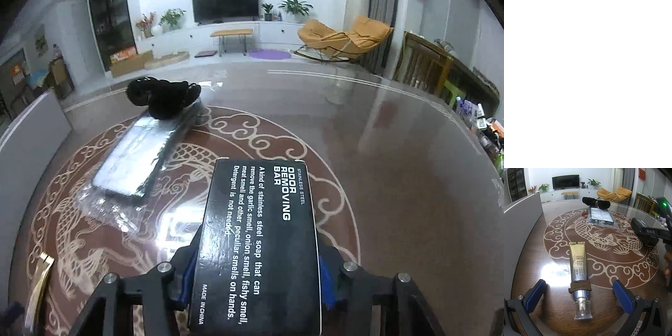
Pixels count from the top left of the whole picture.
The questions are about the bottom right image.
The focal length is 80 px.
Q1. Depth comparison between the dark phone case located at (x=600, y=216) and the table located at (x=533, y=251): which is farther?
A1. That's the dark phone case.

Q2. Point (x=544, y=209) is less than 52 cm from camera, true? True or false?
A2. True

Q3. depth of the black cloth roll located at (x=596, y=202) relative to the tube located at (x=579, y=266), how much more
(Unit: cm)
A3. Something like 13.1 cm.

